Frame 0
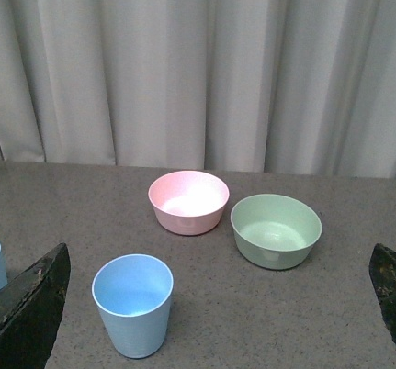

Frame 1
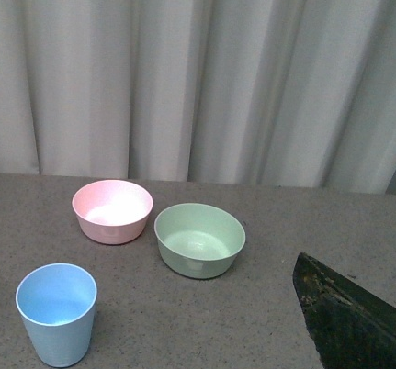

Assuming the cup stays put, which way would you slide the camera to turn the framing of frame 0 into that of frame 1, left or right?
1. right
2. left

1. right

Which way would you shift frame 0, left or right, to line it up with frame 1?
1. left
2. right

1. left

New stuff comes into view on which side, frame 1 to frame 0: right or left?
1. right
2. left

2. left

